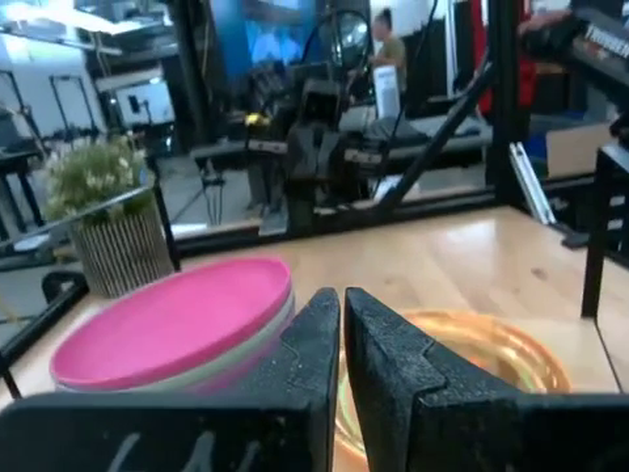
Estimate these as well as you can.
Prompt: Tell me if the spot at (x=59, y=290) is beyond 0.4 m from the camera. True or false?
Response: True.

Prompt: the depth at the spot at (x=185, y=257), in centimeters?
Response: About 76.1 cm.

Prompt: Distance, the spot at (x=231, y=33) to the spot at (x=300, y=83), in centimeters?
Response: About 50.7 cm.

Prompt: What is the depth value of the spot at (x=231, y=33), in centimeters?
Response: About 97.2 cm.

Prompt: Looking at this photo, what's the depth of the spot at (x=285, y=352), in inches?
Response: About 2.8 in.

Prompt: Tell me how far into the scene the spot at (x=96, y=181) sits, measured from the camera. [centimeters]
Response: About 57.6 cm.

